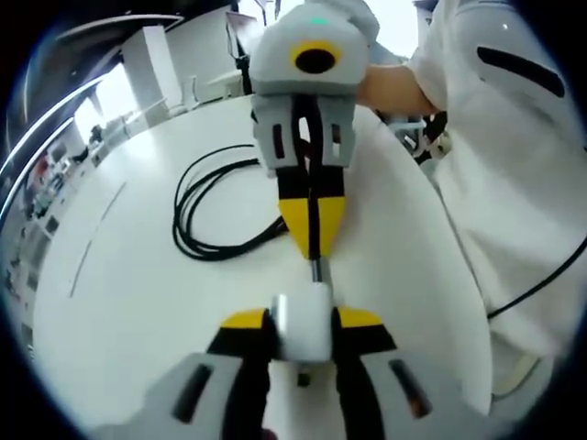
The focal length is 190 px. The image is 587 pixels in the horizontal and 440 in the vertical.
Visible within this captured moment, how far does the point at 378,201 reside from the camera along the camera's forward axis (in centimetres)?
19.0

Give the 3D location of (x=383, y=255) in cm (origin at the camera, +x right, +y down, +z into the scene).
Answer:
(7.4, 3.0, 15.1)

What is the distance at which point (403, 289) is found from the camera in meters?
0.130

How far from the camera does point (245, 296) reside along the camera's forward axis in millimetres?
142

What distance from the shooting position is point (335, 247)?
162 mm

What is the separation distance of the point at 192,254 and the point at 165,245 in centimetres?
4.9

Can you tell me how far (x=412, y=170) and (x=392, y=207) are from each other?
85 millimetres

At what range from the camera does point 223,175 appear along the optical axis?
0.820 ft

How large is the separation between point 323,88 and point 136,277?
0.264m

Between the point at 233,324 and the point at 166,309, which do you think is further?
the point at 166,309

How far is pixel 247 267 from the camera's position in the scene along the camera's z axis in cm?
15.9

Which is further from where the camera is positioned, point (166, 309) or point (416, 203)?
point (416, 203)

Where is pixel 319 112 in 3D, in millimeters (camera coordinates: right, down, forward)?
(17, -82, 130)

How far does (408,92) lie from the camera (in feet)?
0.667

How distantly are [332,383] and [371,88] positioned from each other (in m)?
0.327

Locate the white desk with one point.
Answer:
[128, 284]

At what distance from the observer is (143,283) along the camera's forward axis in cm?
15.3

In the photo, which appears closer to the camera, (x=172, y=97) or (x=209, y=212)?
(x=209, y=212)
